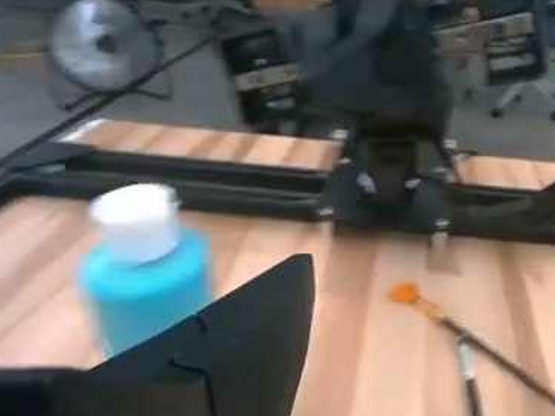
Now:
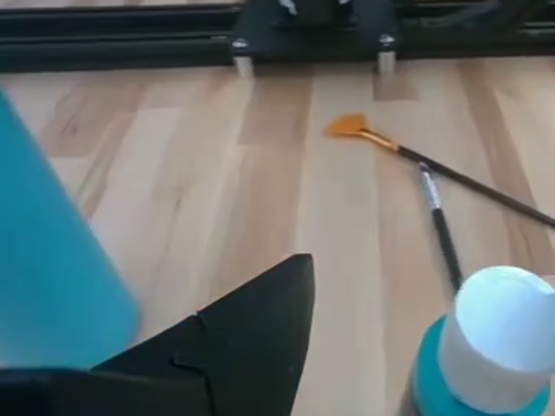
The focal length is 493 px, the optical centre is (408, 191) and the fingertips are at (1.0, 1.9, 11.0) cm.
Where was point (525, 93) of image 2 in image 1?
[550, 279]
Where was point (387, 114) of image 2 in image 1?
[436, 285]
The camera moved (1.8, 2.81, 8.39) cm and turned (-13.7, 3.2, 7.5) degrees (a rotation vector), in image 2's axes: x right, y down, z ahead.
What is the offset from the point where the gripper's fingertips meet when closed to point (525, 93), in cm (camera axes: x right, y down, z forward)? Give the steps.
In image 1: (550, 279)
Lens distortion: small
Without the rotation = (550, 279) rotated by (13.7, -3.2, -7.5) degrees = (522, 143)
Shift in y = 143 - 93 = 50 px
Pixels from centre = 143 - 191 = -48 px
Depth = (focal length * move down - pixels from centre * move ahead) / shift = (493 * 2.81 - (-48) * 8.39) / 50 = (1385.33 - (-402.72)) / 50 = 1788.05 / 50 = 35.8 cm
Right of the camera = (x - centre x) * depth / focal length = (525 - 408) * 35.8 / 493 = 8.5 cm
Down from the camera = (y - centre y) * depth / focal length = (93 - 191) * 35.8 / 493 = -7.1 cm
From the fingertips = (right, down, depth) - fingertips = (8.5, -7.1, 35.8) - (1.0, 1.9, 11.0) = (7.5, -9.0, 24.8) cm
Would closing now pinch that exact spot? no
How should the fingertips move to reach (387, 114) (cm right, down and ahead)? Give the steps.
In image 1: (436, 285)
Lens distortion: small
Without the rotation = (436, 285) rotated by (13.7, -3.2, -7.5) degrees = (412, 164)
Shift in y = 164 - 114 = 50 px
Pixels from centre = 164 - 191 = -27 px
Depth = (focal length * move down - pixels from centre * move ahead) / shift = (493 * 2.81 - (-27) * 8.39) / 50 = (1385.33 - (-226.53)) / 50 = 1611.86 / 50 = 32.2 cm
Right of the camera = (x - centre x) * depth / focal length = (387 - 408) * 32.2 / 493 = -1.4 cm
Down from the camera = (y - centre y) * depth / focal length = (114 - 191) * 32.2 / 493 = -5.0 cm
From the fingertips = (right, down, depth) - fingertips = (-1.4, -5.0, 32.2) - (1.0, 1.9, 11.0) = (-2.4, -6.9, 21.2) cm
Would closing now pinch that exact spot? no
